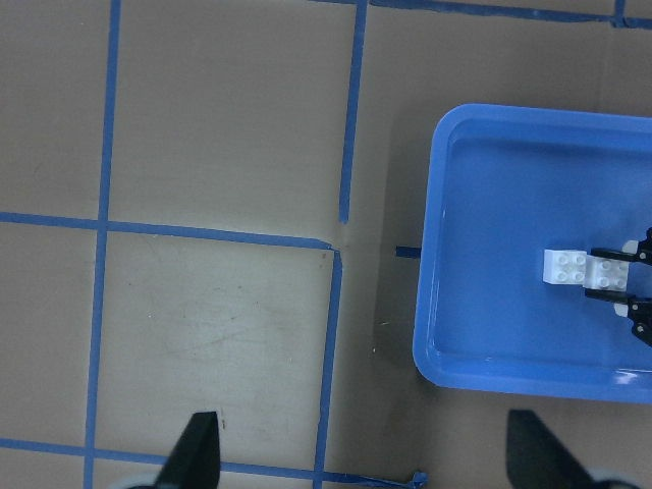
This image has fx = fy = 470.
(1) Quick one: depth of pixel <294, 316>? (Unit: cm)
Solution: 47.9 cm.
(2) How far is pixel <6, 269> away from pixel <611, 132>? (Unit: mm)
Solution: Somewhere around 612 mm.
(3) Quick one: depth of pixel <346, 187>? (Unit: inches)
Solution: It's 18.5 in away.
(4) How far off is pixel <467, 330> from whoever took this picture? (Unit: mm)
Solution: Looks like 473 mm.
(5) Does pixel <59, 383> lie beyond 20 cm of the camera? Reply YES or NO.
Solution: YES
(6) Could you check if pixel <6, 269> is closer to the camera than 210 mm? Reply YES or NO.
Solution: NO
